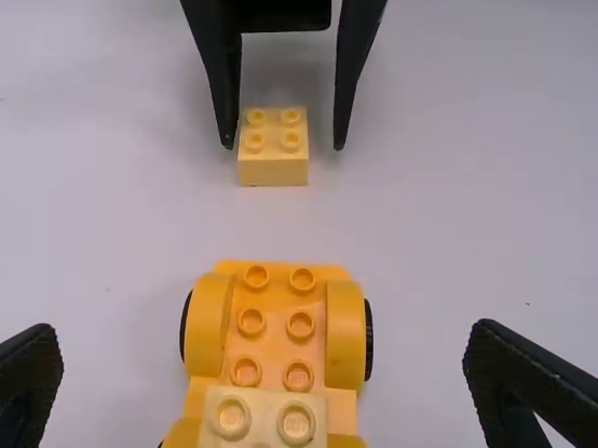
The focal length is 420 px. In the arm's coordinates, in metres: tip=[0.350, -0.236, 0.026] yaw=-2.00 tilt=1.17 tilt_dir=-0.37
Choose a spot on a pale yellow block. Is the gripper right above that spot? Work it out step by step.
Pale yellow block: pixel (263, 421)
Spot straight below the gripper: (275, 379)
Offset right in the picture ≈ -0.003 m
Offset up in the picture ≈ -0.010 m
Picture right, in the arm's axes = (cos(yaw), sin(yaw)) = (cos(-2.00), sin(-2.00)) = (-0.416, -0.909)
Picture up, in the arm's axes = (-sin(yaw), cos(yaw)) = (0.909, -0.416)
Move = offset right × picture right + offset up × picture up = -0.003 × (-0.416, -0.909) + (-0.010) × (0.909, -0.416) = (-0.008, 0.007) m
New position = tip + move = (0.350, -0.236) + (-0.008, 0.007) = (0.342, -0.229) m
Distance to move = √((-0.008)² + 0.007²) = 0.011 m
Lined up (within 0.02 m)? 0.011 < 0.02, so yes
